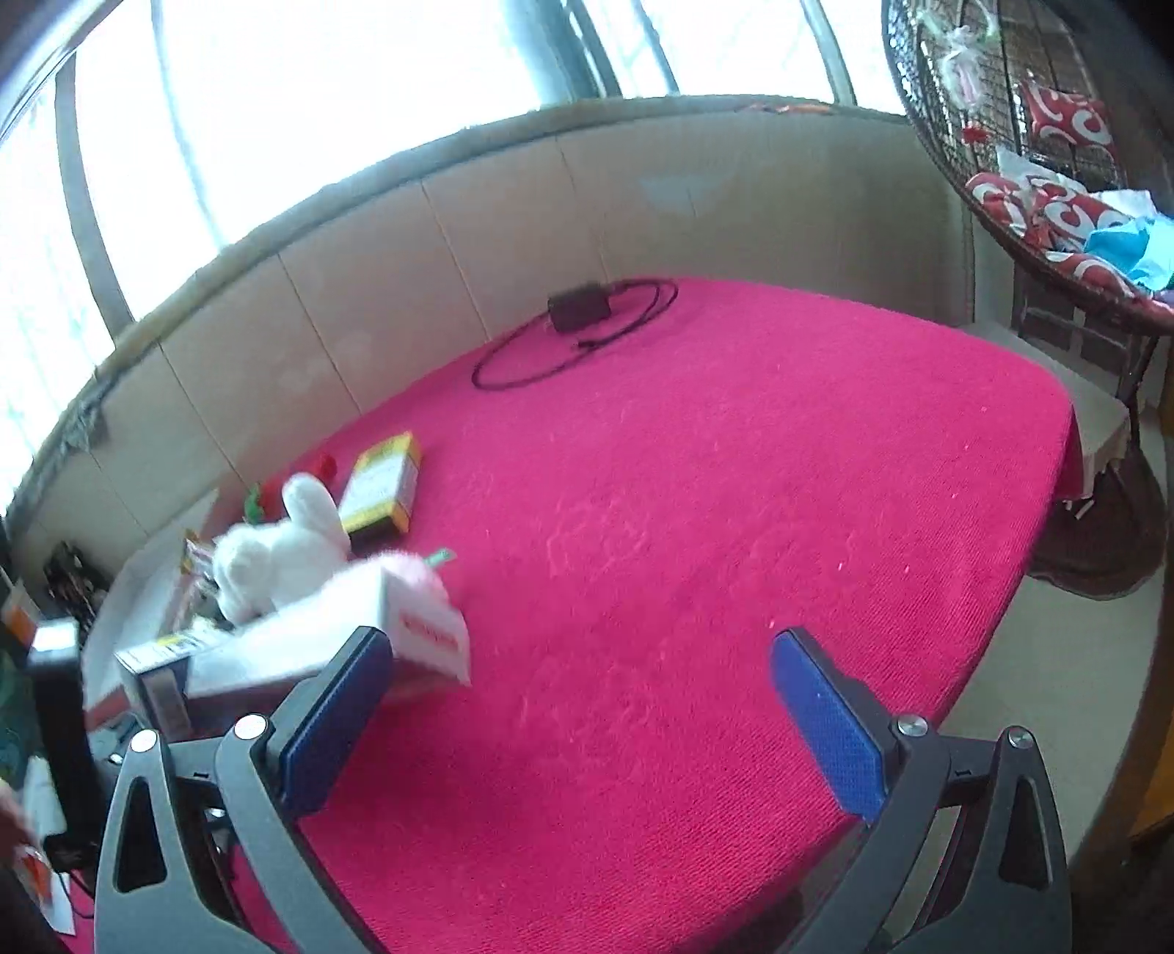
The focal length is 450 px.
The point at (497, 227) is 14.2 centimeters above the table.
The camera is 15.7 centimeters above the table.
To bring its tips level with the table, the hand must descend 5.2 centimeters.
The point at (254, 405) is 10.1 centimeters above the table.
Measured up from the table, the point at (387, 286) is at 13.5 centimeters.
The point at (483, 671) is 0.0 centimeters above the table.
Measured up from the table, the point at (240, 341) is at 18.3 centimeters.
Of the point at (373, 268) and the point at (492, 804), the point at (492, 804) is lower.
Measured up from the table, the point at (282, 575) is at 5.0 centimeters.
